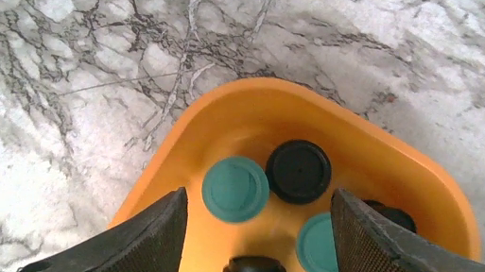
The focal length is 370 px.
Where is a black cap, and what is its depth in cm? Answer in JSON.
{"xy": [299, 170], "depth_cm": 20.1}
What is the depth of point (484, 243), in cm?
24.4
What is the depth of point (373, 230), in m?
0.10
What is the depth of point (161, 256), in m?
0.11
